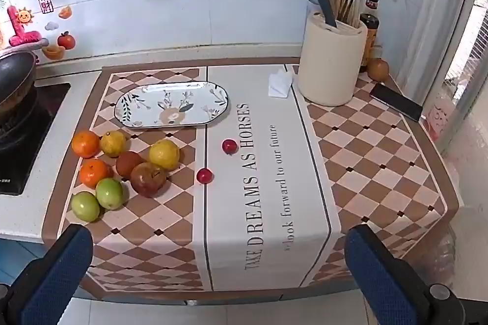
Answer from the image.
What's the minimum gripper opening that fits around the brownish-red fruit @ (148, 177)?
About 6.3 cm.
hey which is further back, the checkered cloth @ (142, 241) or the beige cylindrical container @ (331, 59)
The beige cylindrical container.
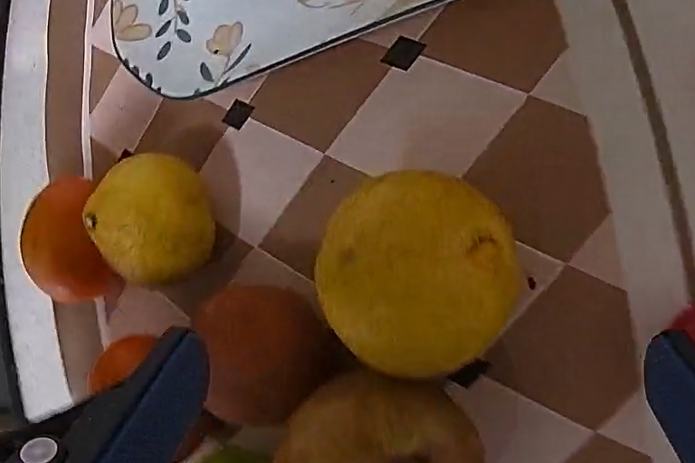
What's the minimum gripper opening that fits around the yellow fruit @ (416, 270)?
About 5.8 cm.
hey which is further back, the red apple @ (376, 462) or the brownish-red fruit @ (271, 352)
The brownish-red fruit.
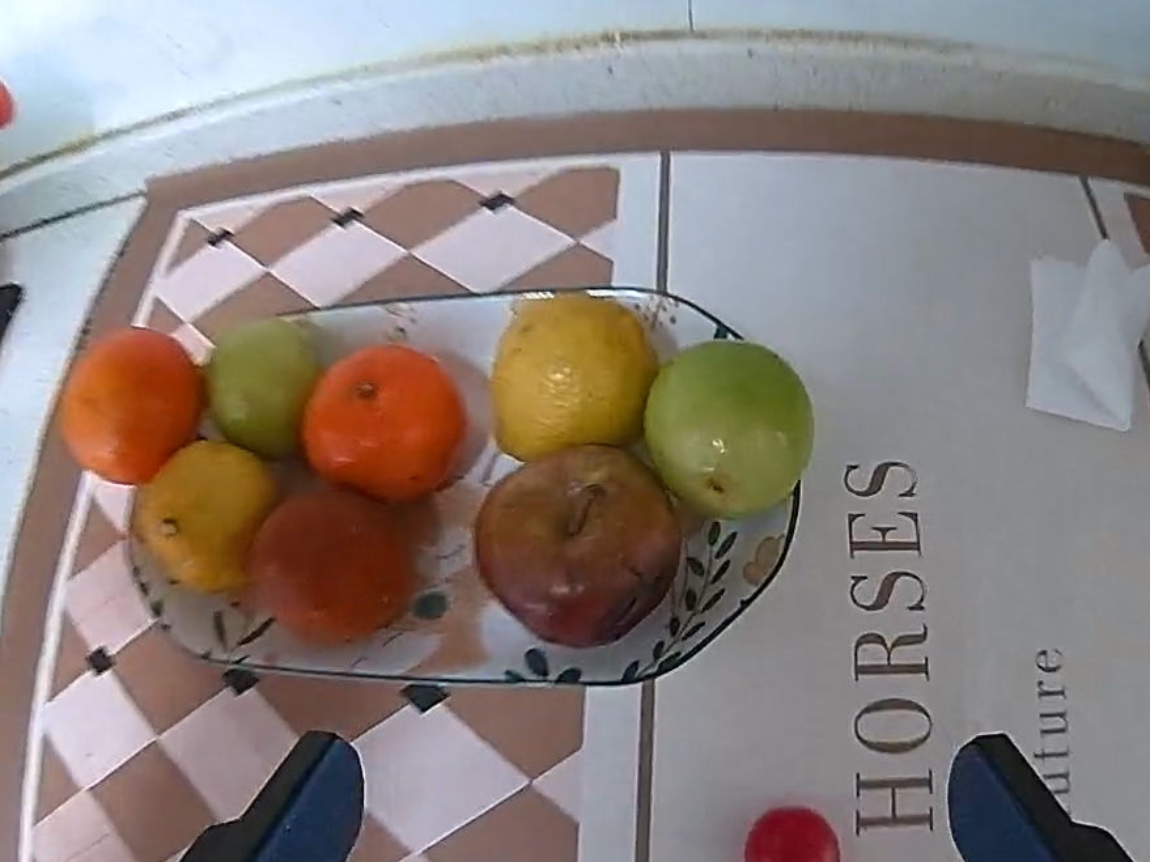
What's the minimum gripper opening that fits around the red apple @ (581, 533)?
About 6.1 cm.
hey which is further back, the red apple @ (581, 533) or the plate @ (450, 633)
The plate.
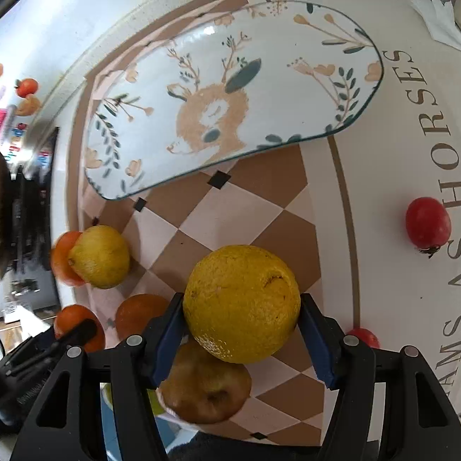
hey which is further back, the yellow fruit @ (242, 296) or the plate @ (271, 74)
The plate.
